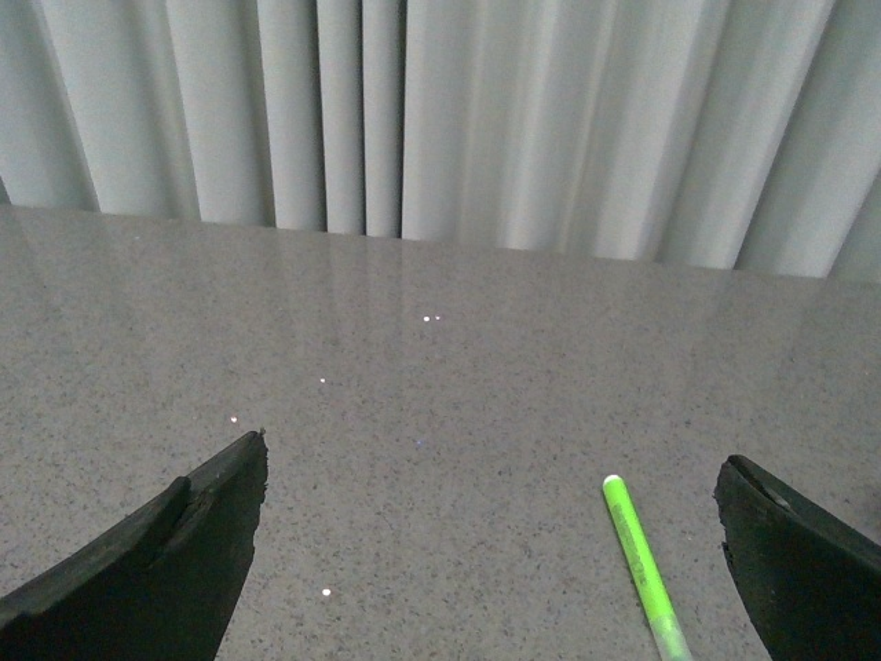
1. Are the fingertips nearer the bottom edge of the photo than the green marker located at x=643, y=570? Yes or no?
no
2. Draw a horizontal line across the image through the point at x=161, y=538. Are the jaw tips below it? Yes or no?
no
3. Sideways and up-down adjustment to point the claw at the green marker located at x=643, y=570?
11.0 cm to the right / 20.6 cm down
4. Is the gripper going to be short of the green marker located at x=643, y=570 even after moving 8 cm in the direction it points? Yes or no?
yes
